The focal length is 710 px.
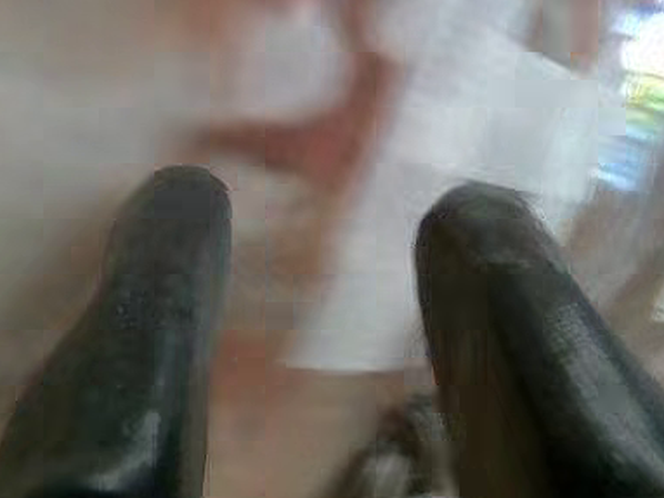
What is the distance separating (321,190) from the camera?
155 mm

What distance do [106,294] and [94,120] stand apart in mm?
54

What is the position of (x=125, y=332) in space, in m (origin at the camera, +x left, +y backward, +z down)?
(0.018, -0.061, 0.007)

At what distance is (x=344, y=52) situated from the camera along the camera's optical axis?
0.14 m

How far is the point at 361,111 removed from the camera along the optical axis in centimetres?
15.3

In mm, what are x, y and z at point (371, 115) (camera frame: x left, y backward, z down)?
(-9, -156, -30)

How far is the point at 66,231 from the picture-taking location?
4.61 inches

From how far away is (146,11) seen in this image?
0.356 ft

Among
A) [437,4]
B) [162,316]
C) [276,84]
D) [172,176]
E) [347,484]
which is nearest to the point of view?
[162,316]

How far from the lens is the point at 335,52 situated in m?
0.14

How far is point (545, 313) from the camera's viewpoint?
69mm

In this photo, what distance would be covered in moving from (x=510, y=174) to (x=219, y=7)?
0.379 ft

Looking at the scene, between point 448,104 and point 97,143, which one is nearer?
point 97,143

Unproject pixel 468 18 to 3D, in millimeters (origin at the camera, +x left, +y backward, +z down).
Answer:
(-32, -164, -55)

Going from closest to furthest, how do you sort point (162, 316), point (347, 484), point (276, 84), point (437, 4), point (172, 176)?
point (162, 316), point (172, 176), point (276, 84), point (437, 4), point (347, 484)

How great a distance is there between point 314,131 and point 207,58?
1.29 inches

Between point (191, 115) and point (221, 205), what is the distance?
3.5 cm

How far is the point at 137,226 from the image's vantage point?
0.08 m

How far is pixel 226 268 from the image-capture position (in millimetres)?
91

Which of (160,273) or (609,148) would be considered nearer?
(160,273)

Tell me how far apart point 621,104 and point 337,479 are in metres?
0.15

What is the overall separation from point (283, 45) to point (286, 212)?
0.04 m

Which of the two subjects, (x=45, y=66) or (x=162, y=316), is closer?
(x=162, y=316)
